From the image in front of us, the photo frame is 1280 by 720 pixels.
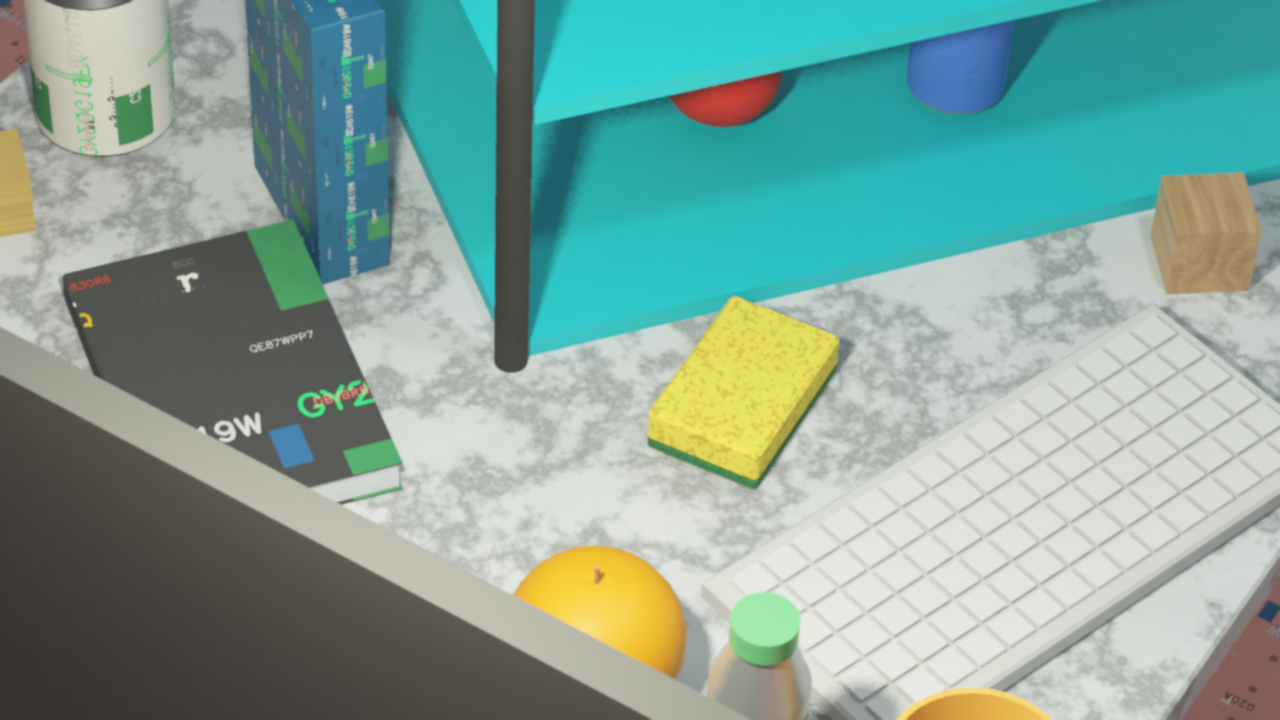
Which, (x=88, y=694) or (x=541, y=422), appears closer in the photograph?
(x=88, y=694)

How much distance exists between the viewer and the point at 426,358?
1870 mm

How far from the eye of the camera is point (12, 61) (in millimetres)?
3284

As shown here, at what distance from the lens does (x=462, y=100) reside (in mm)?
1986

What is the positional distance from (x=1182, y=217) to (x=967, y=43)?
0.149m

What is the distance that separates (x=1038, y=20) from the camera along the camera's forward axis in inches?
80.56

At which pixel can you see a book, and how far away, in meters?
[240,355], 1.840 meters

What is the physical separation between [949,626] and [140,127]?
51.9 cm

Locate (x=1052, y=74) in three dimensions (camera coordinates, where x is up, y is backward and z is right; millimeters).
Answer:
(154, -2016, 223)

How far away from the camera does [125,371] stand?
72.06 inches

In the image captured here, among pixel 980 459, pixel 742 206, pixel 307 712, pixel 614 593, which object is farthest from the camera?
pixel 742 206

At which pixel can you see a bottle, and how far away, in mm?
(762, 661), 1587 mm

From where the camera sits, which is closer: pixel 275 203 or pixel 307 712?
pixel 307 712

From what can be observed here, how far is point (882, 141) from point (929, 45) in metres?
0.057

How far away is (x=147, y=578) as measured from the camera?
4.867ft

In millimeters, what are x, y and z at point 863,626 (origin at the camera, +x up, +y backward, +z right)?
(-124, -1739, 104)

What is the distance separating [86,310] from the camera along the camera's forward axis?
1858mm

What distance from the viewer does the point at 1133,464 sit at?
5.954 feet

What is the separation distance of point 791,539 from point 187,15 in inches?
19.55
